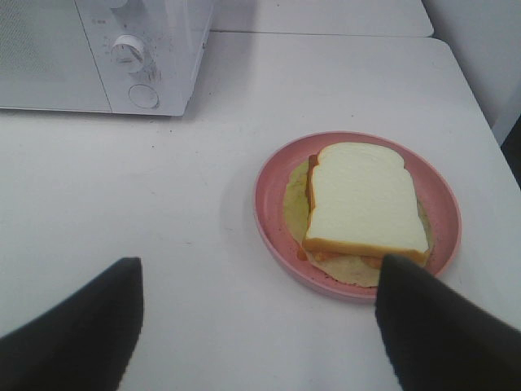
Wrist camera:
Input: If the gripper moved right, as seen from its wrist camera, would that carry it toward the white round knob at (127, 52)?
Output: no
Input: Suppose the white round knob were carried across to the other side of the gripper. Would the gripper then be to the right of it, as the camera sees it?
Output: no
